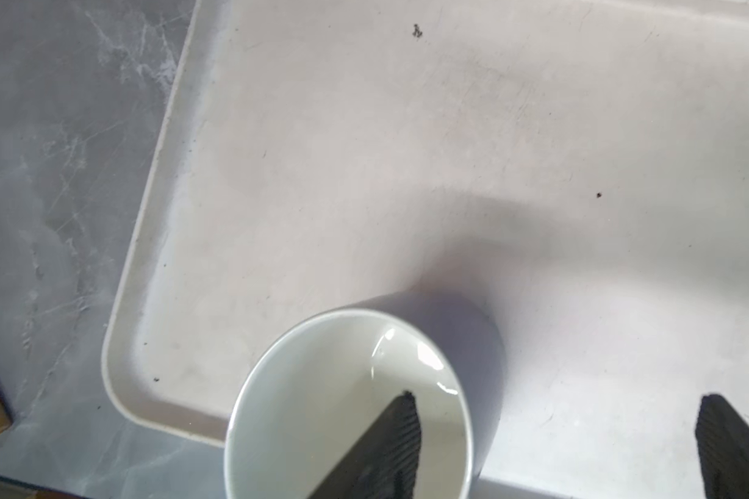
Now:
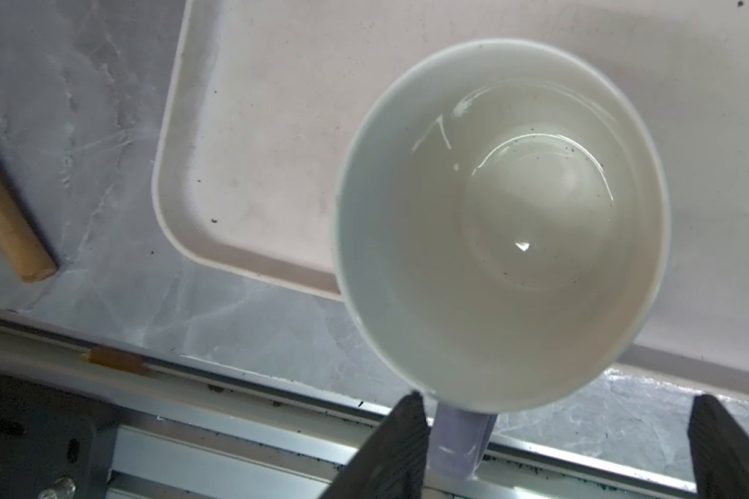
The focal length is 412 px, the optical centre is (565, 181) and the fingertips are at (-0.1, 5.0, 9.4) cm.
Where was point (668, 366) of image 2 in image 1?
out of view
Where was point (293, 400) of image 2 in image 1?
out of view
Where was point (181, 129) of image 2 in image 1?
[132, 301]
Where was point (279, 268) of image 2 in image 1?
[209, 425]
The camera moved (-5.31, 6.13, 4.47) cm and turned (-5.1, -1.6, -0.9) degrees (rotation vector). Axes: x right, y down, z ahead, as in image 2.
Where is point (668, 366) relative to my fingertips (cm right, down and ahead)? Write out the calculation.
Same point in image 1: out of view, so can't triangulate
Estimated depth ≈ 17.8 cm
Right of the camera ≈ 4.5 cm
Down from the camera ≈ 7.5 cm
From the fingertips = (right, down, depth) − fingertips = (4.5, 7.5, 17.8) − (-0.1, 5.0, 9.4) = (4.6, 2.5, 8.4) cm
Between the fingers? no
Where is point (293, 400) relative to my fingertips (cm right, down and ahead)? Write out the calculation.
Same point in image 1: out of view, so can't triangulate
Estimated depth ≈ 20.6 cm
Right of the camera ≈ -13.6 cm
Down from the camera ≈ 10.3 cm
From the fingertips = (right, down, depth) − fingertips = (-13.6, 10.3, 20.6) − (-0.1, 5.0, 9.4) = (-13.5, 5.3, 11.2) cm
Between the fingers? no
